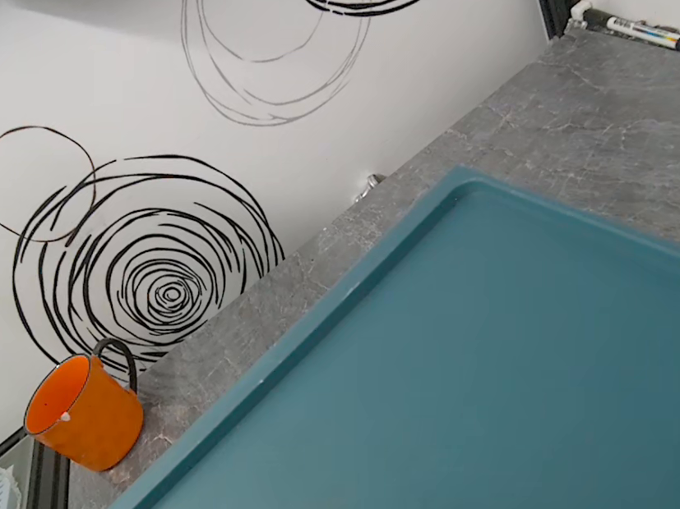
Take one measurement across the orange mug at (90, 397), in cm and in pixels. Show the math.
Real size ≈ 10.9 cm
Opposite edges: (52, 372), (139, 430)
Apparent size = √((139 − 52)² + (430 − 372)²) = 105 px
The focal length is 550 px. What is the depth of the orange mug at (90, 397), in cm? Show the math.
Depth = focal length × real size / apparent size = 550 × 10.9 / 105 = 57.1 cm
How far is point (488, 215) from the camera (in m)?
0.16
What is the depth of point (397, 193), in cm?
57.7
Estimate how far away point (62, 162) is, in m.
0.57
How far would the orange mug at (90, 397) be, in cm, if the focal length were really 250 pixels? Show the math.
Depth = focal length × real size / apparent size = 250 × 10.9 / 105 = 26.0 cm
